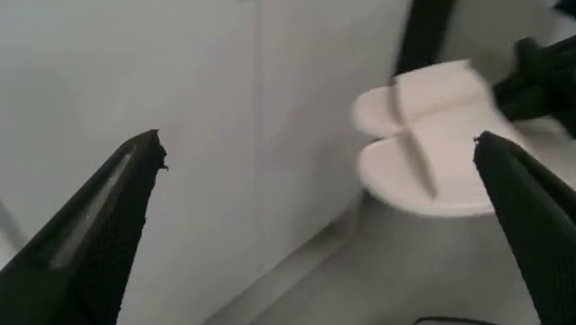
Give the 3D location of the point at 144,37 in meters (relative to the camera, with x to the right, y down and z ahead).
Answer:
(-0.087, -0.075, 0.247)

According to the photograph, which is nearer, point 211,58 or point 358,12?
point 211,58

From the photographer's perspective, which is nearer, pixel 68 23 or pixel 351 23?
pixel 68 23

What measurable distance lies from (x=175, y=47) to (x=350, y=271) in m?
0.632

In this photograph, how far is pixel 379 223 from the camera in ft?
2.868

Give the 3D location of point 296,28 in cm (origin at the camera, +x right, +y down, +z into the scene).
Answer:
(0.7, -11.4, 35.3)

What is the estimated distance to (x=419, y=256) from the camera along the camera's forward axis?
0.834 metres

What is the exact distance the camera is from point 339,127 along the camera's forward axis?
1.666ft

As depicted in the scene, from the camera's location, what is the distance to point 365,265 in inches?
31.89

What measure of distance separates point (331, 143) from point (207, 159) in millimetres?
208

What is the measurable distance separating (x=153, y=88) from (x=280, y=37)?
0.122 m

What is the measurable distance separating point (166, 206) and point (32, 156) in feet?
0.411

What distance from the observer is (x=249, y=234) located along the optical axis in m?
0.483

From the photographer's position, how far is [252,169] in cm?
41.1

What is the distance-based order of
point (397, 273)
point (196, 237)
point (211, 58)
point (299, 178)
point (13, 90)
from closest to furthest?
1. point (13, 90)
2. point (211, 58)
3. point (196, 237)
4. point (299, 178)
5. point (397, 273)

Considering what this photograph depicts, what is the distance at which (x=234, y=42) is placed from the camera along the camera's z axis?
0.307 meters

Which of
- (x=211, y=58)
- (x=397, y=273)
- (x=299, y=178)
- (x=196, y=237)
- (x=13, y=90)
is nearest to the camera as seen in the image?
(x=13, y=90)

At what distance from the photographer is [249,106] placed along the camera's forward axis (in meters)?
0.358

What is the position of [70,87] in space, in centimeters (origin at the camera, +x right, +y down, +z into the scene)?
(-12.0, -4.1, 22.6)

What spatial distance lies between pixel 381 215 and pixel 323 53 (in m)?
0.557

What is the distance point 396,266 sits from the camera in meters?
0.815

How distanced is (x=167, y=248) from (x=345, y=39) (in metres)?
0.267
